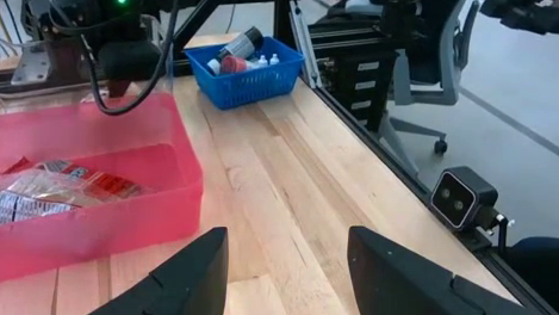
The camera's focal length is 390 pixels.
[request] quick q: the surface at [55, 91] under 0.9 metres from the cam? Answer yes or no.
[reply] yes
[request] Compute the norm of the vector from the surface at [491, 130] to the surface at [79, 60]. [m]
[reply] about 2.19 metres
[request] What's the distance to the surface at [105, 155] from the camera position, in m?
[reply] about 0.45 metres
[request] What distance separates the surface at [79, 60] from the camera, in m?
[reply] about 0.42 metres
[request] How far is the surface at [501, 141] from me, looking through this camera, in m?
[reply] about 2.07 metres
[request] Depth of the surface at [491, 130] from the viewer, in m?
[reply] about 2.14 metres
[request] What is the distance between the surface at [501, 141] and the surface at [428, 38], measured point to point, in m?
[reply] about 0.93 metres
